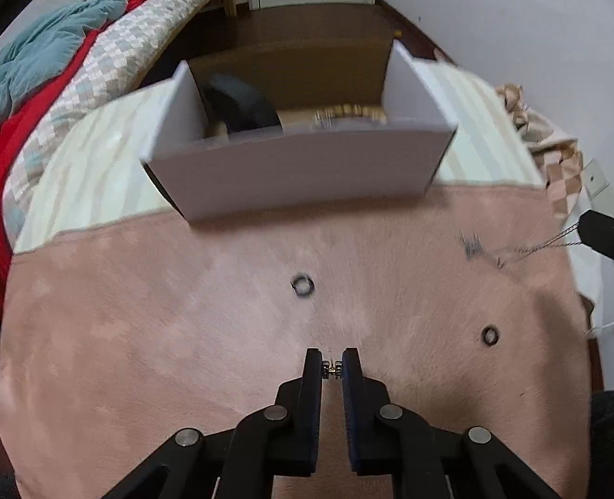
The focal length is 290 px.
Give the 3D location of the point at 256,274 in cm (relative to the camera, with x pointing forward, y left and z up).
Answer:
(17.8, 3.2, -1.5)

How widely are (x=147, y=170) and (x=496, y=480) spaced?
196mm

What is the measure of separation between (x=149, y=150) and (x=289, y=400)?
146 mm

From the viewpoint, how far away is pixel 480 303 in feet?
0.536

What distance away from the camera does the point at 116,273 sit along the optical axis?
18.4cm

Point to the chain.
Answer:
[523, 252]

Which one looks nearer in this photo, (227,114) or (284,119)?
(227,114)

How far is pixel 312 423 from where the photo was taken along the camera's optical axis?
7.0cm

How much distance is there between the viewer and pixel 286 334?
6.36 inches

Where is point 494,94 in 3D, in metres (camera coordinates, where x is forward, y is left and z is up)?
(0.260, -0.222, 0.200)

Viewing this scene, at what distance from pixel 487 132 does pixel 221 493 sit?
327mm

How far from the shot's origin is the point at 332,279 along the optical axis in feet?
0.574

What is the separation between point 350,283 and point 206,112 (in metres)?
0.200

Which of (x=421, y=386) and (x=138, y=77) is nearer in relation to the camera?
(x=421, y=386)

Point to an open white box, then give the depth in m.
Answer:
(299,175), 0.170 m

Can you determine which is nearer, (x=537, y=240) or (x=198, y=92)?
(x=537, y=240)

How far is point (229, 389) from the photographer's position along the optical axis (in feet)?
0.486

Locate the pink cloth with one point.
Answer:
(140, 338)

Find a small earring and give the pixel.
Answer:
(332,369)

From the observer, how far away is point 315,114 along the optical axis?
9.46 inches

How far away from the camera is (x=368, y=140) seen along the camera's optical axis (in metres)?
0.147
